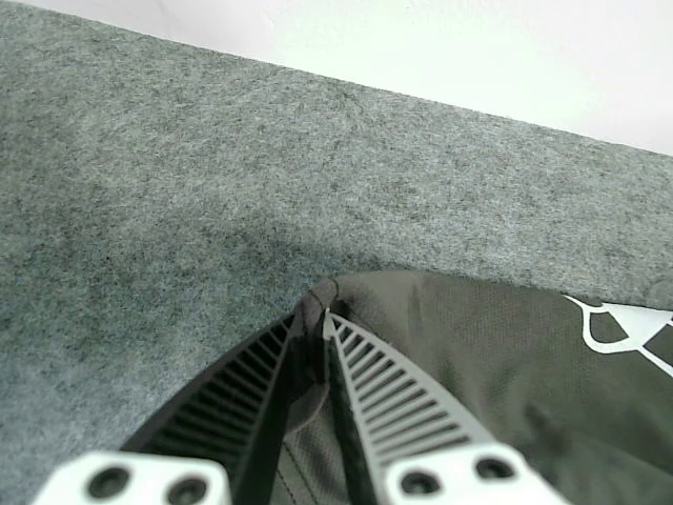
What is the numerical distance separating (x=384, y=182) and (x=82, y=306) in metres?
0.12

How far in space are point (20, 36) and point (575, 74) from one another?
23.9 centimetres

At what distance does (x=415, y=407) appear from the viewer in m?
0.09

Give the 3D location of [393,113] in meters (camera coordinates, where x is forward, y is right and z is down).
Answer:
(0.202, 0.028, -0.057)

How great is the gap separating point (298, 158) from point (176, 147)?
0.150ft

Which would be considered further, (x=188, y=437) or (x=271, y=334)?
(x=271, y=334)

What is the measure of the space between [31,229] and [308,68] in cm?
12.4

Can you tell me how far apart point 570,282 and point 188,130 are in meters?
0.16

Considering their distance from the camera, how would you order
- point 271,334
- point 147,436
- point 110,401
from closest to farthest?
point 147,436 → point 271,334 → point 110,401

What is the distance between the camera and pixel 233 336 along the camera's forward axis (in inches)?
6.54

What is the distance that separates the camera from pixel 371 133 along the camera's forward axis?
19.6 cm

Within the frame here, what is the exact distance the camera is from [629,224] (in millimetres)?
208

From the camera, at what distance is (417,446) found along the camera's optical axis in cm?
8.1

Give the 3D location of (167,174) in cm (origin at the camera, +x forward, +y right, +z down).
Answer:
(17.6, -5.9, -2.7)

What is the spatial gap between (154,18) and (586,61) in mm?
196

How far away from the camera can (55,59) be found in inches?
7.18

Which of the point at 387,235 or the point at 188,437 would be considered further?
the point at 387,235

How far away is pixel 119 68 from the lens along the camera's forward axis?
0.18 m

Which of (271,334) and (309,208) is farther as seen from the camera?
(309,208)

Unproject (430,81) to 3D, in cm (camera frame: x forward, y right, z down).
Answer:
(21.3, 4.5, -7.4)

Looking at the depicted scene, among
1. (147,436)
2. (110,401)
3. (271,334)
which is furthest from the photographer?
(110,401)

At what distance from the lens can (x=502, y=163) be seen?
204 mm

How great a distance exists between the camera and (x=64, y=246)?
16.5 centimetres
